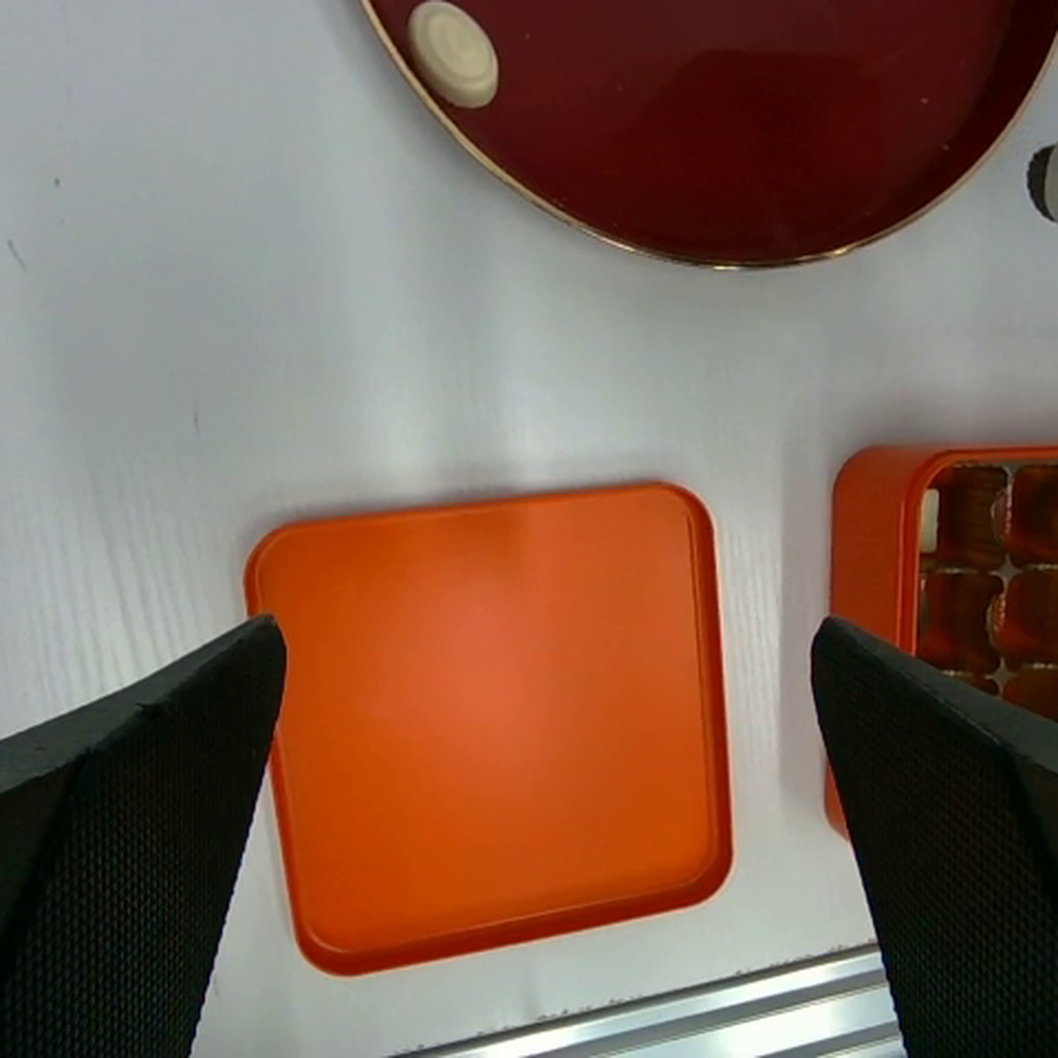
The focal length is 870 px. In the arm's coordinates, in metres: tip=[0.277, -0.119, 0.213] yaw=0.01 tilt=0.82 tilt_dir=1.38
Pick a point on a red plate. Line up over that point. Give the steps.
Red plate: pixel (693, 131)
Going straight down, the gripper lands at: (447, 541)
Gap right in the picture ≈ 0.097 m
Gap up in the picture ≈ 0.162 m
Picture right, in the arm's axes = (cos(yaw), sin(yaw)) = (cos(0.01), sin(0.01)) = (1.000, 0.010)
Picture up, in the arm's axes = (-sin(yaw), cos(yaw)) = (-0.010, 1.000)
Move = gap right × picture right + gap up × picture up = 0.097 × (1.000, 0.010) + 0.162 × (-0.010, 1.000) = (0.095, 0.163) m
New position = tip + move = (0.277, -0.119) + (0.095, 0.163) = (0.372, 0.044) m
Distance to move = √(0.095² + 0.163²) = 0.189 m
Lined up before the move (within 0.02 m)? 0.189 ≥ 0.02, so no
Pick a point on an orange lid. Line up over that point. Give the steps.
Orange lid: pixel (499, 761)
Going straight down, the gripper lands at: (447, 541)
Gap right in the picture ≈ 0.020 m
Gap up in the picture ≈ -0.091 m
Picture right, in the arm's axes = (cos(yaw), sin(yaw)) = (cos(0.01), sin(0.01)) = (1.000, 0.010)
Picture up, in the arm's axes = (-sin(yaw), cos(yaw)) = (-0.010, 1.000)
Move = gap right × picture right + gap up × picture up = 0.020 × (1.000, 0.010) + (-0.091) × (-0.010, 1.000) = (0.021, -0.091) m
New position = tip + move = (0.277, -0.119) + (0.021, -0.091) = (0.298, -0.210) m
Distance to move = √(0.021² + (-0.091)²) = 0.093 m
Lined up before the move (within 0.02 m)? 0.093 ≥ 0.02, so no
